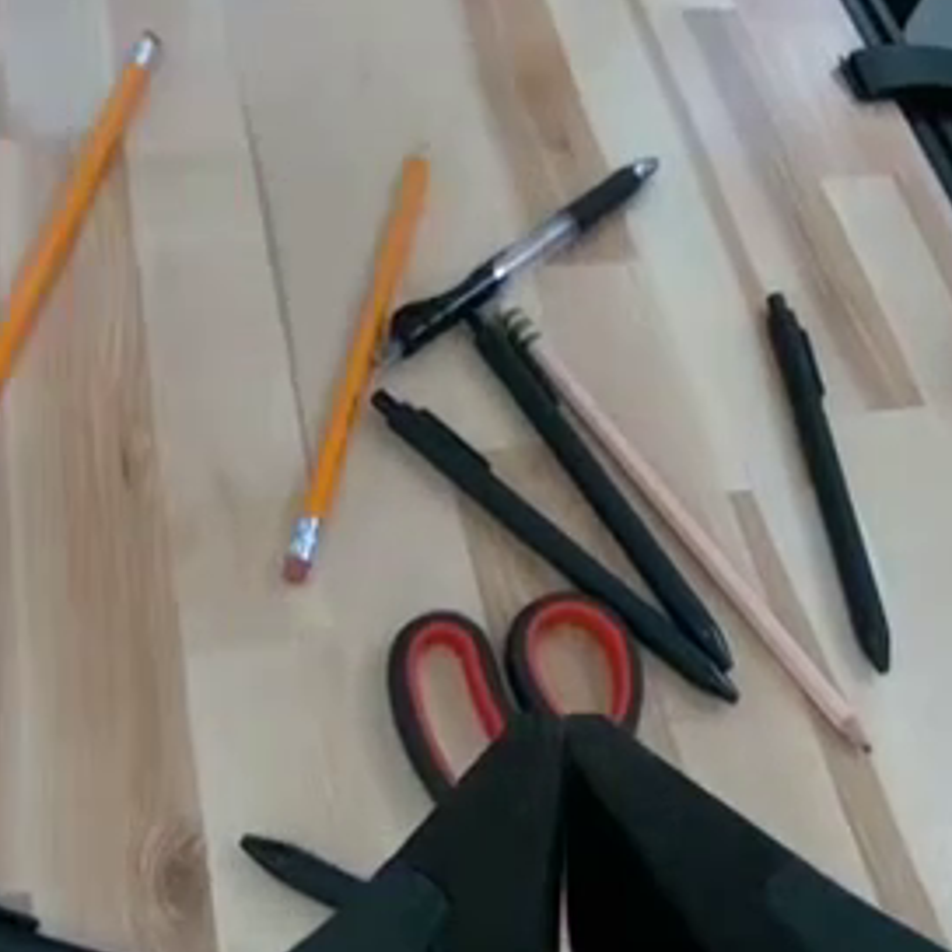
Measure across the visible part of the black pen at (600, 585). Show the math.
Physical size ≈ 14.4 cm
Edges: (377, 392), (732, 699)
Size in the image = √((732 − 377)² + (699 − 392)²) = 469 px
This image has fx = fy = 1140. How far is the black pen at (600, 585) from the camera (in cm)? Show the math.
Depth = focal length × physical size / size in the image = 1140 × 14.4 / 469 = 35.0 cm
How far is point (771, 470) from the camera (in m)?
0.378
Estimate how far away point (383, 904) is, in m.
0.068
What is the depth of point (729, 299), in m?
0.411
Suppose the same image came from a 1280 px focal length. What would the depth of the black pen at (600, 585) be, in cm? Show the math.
Depth = focal length × physical size / size in the image = 1280 × 14.4 / 469 = 39.3 cm
